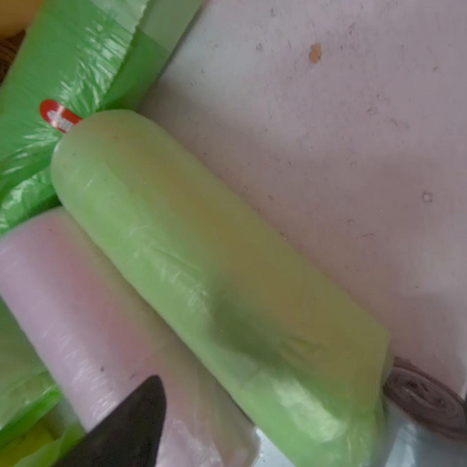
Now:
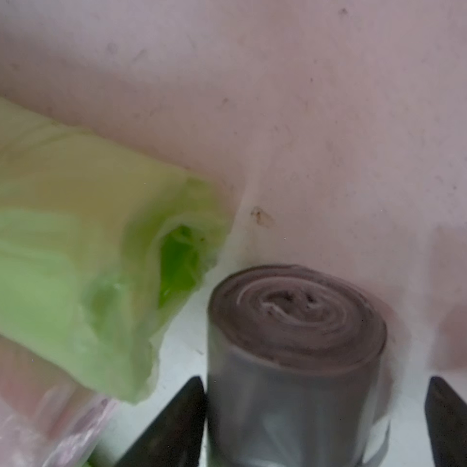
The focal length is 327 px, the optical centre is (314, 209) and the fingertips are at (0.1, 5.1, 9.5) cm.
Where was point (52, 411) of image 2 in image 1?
[238, 466]
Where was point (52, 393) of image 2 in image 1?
[241, 453]
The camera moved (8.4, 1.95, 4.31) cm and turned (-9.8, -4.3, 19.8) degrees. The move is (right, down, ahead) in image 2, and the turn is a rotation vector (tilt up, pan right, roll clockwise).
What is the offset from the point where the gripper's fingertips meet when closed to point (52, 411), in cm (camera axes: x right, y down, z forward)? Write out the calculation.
Same point in image 1: (238, 466)
Lens distortion: small
Without the rotation = (238, 466) rotated by (9.8, 4.3, -19.8) degrees = (342, 390)
Shift in x = 342 - 52 = 290 px
Pixels from centre = 342 - 314 = 28 px
Depth = (focal length * move right - pixels from centre * move ahead) / shift = (327 * 8.4 - 28 * 4.31) / 290 = (2746.8 - 120.68) / 290 = 2626.12 / 290 = 9.1 cm
Right of the camera ≈ -7.3 cm
Down from the camera ≈ 5.3 cm
From the fingertips = (right, down, depth) - fingertips = (-7.3, 5.3, 9.1) - (0.1, 5.1, 9.5) = (-7.4, 0.2, -0.4) cm
Would closing now pinch that exact spot? no
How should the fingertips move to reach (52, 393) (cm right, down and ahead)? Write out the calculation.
Same point in image 1: (241, 453)
Lens distortion: small
Without the rotation = (241, 453) rotated by (9.8, 4.3, -19.8) degrees = (340, 380)
Shift in x = 340 - 52 = 288 px
Pixels from centre = 340 - 314 = 26 px
Depth = (focal length * move right - pixels from centre * move ahead) / shift = (327 * 8.4 - 26 * 4.31) / 288 = (2746.8 - 112.06) / 288 = 2634.74 / 288 = 9.1 cm
Right of the camera ≈ -7.3 cm
Down from the camera ≈ 4.8 cm
From the fingertips = (right, down, depth) - fingertips = (-7.3, 4.8, 9.1) - (0.1, 5.1, 9.5) = (-7.4, -0.3, -0.4) cm
Would closing now pinch that exact spot? no
